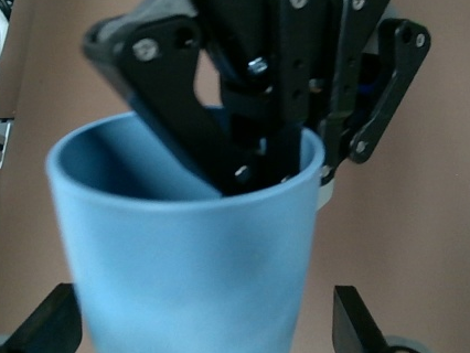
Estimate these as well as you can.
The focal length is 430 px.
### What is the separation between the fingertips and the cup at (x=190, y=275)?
It's 5.7cm.

